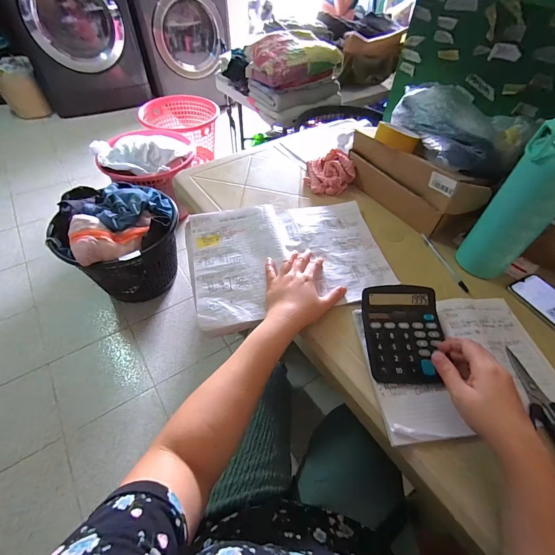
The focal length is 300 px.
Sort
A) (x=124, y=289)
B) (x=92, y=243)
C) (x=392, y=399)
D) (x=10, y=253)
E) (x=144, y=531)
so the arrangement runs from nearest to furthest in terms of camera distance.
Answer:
1. (x=144, y=531)
2. (x=392, y=399)
3. (x=92, y=243)
4. (x=124, y=289)
5. (x=10, y=253)

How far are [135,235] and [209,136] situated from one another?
3.089 feet

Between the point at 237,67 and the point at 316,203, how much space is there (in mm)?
1012

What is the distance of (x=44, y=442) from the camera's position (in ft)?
3.120

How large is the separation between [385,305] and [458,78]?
560 mm

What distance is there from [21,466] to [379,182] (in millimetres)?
1296

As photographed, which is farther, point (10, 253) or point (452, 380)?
point (10, 253)

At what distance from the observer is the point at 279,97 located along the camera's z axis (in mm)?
1148

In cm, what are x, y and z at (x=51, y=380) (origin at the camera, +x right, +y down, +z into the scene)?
(-81.1, 37.2, 107.8)

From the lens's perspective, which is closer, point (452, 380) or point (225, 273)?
point (452, 380)

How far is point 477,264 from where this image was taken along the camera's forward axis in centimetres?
52.6

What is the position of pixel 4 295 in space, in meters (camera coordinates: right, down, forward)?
(-1.178, 0.079, 1.305)

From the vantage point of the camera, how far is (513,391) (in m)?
0.323

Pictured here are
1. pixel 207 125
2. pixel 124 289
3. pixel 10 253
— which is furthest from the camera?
pixel 207 125

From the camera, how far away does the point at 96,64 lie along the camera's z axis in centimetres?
215.8

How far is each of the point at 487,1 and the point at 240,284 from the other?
0.700 metres

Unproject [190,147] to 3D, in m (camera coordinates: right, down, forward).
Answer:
(-0.430, -0.644, 1.494)

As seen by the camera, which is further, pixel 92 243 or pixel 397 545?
pixel 92 243

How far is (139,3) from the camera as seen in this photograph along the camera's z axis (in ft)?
6.677

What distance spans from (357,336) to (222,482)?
0.302 metres

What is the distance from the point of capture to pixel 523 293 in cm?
50.9

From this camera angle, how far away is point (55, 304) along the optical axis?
1300 millimetres

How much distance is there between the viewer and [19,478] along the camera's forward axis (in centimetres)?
89.1
